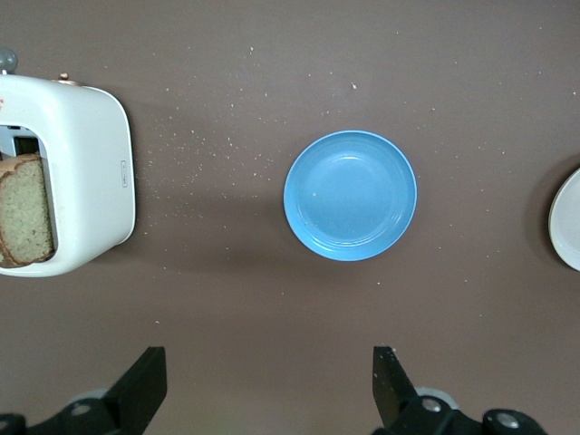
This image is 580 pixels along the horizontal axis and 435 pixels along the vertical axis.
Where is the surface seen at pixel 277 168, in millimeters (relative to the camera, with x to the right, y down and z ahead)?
(-23, -81, 535)

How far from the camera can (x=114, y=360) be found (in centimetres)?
61.4

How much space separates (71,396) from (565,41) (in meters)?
0.983

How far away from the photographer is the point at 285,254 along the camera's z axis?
569mm

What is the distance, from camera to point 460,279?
582 millimetres

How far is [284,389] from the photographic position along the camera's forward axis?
0.632m

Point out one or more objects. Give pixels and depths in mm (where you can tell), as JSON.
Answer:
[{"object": "beige plate", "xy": [567, 222]}, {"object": "blue plate", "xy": [352, 195], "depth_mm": 539}, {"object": "toaster", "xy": [85, 172], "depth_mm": 399}]

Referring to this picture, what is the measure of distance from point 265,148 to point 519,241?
43.6 cm

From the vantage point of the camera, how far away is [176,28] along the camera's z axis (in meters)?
0.485

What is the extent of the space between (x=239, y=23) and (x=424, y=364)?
629 millimetres

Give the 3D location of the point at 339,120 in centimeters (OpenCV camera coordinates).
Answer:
(6.8, -14.8, 51.8)

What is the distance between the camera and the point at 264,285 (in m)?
0.582

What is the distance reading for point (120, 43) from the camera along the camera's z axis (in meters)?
0.489

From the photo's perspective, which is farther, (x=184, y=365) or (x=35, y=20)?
(x=184, y=365)

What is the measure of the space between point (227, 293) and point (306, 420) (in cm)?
29.2

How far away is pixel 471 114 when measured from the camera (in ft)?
1.695

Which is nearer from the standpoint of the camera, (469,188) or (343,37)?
(343,37)

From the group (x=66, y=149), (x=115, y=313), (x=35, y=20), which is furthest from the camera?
(x=115, y=313)
